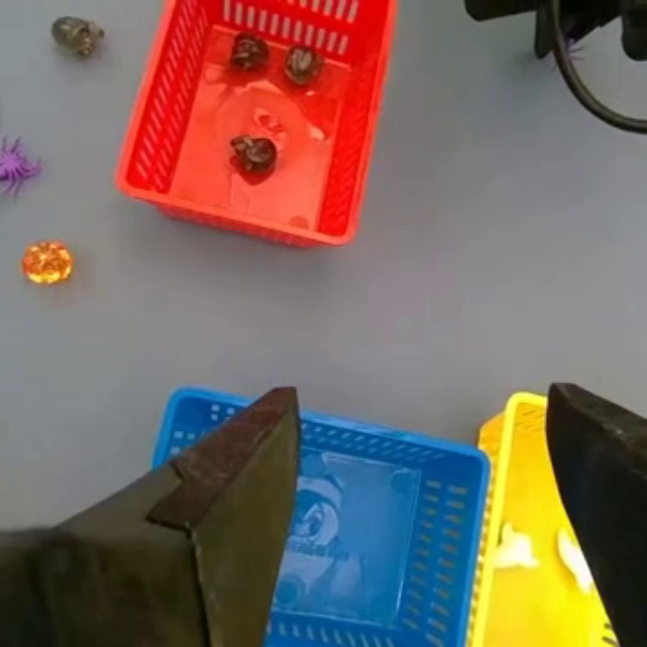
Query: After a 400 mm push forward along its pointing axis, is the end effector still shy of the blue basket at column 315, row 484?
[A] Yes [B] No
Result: B
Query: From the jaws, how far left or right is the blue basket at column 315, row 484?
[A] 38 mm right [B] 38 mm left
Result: B
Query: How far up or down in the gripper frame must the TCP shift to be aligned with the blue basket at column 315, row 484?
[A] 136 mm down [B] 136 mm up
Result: A
